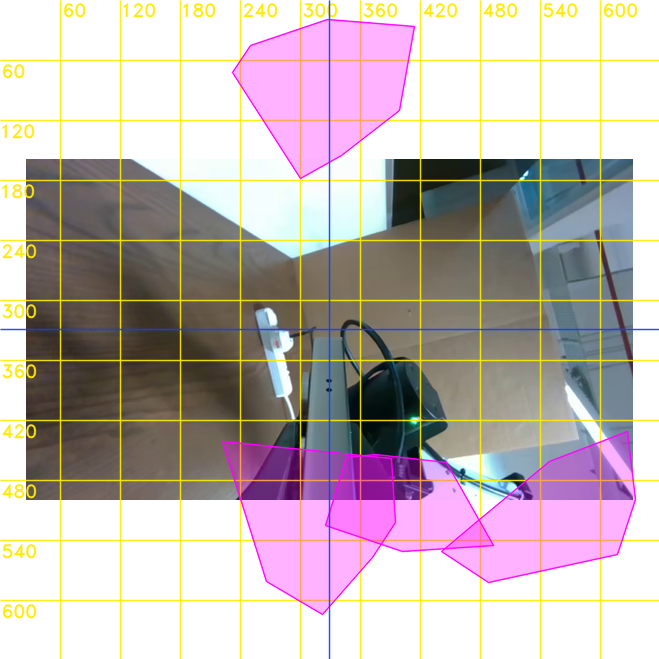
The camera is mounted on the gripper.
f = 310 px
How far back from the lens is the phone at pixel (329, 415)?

0.083 metres

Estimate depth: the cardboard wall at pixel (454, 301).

1.010 metres

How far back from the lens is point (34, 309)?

0.261 metres

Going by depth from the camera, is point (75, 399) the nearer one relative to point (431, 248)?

yes

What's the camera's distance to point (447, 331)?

1.017 metres

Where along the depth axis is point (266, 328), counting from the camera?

0.704 metres

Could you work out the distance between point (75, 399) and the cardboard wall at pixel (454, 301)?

0.982 metres

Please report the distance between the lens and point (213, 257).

0.583 metres

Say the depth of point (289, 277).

1.060 metres

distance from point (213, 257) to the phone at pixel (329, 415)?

0.571 metres

